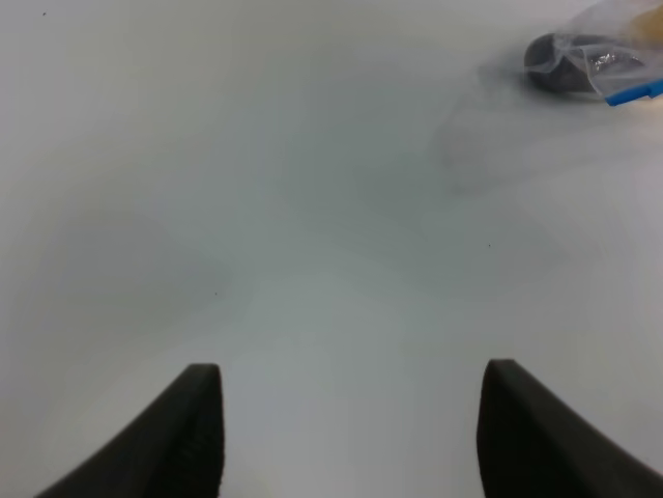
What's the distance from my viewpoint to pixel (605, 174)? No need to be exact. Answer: It's 47 centimeters away.
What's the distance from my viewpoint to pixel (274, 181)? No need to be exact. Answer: It's 45 centimeters away.
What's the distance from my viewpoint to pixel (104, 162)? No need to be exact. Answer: It's 45 centimeters away.
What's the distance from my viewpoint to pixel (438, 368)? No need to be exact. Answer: It's 37 centimeters away.
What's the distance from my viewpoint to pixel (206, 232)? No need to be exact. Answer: It's 42 centimeters away.
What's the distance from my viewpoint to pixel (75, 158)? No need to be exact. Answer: It's 45 centimeters away.
